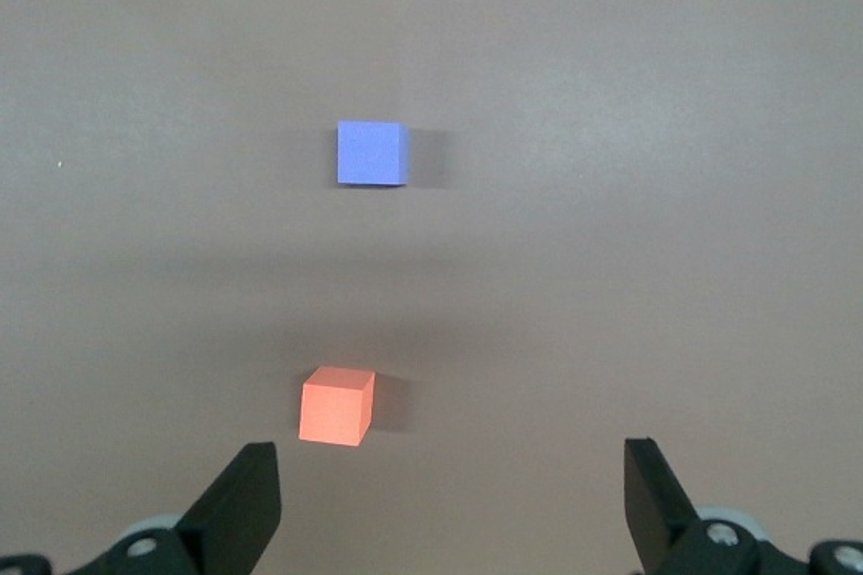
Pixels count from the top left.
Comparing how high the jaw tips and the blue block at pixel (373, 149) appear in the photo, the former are lower.
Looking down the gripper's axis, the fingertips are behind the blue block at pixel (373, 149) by 41.5 centimetres.
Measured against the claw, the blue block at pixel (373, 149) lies left.
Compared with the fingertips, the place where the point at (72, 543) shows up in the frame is lower.
